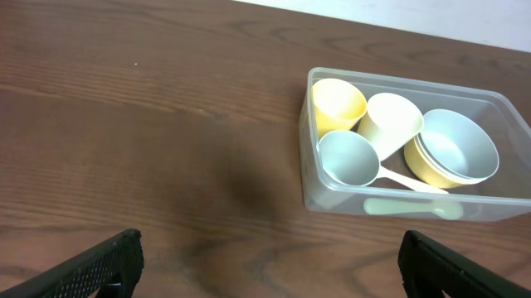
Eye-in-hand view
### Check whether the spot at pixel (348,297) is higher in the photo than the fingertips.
No.

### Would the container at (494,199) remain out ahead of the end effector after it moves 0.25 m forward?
no

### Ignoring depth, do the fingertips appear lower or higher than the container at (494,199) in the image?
In the image, the fingertips appear lower than the container at (494,199).

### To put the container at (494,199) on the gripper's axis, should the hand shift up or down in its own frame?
You'd move down.

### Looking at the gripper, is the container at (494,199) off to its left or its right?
Easy: right.

